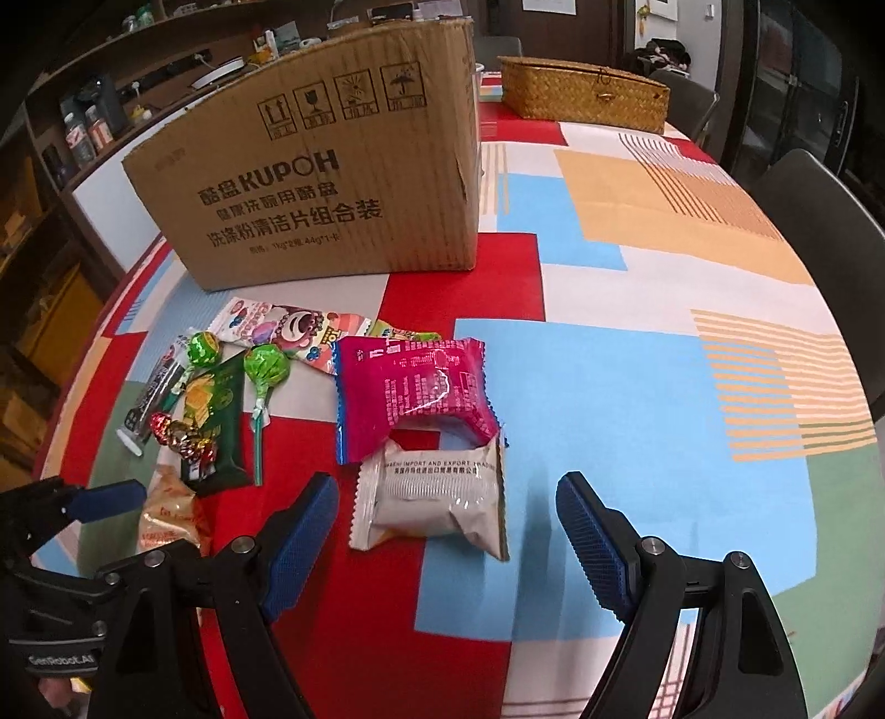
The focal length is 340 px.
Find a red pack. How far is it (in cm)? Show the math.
Position in the image: (388, 380)
Edge pixels: (338, 401), (483, 381)
Apparent size = sqrt((483 - 338)^2 + (401 - 381)^2) = 146 px
True size: about 6.2 cm
Distance = focal length * true size / apparent size = 340 * 6.2 / 146 = 14.4 cm
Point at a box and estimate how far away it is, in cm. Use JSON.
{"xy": [336, 161], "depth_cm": 13.6}
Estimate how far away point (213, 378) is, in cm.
17.5
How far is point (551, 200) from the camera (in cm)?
24.3
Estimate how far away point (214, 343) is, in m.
0.184
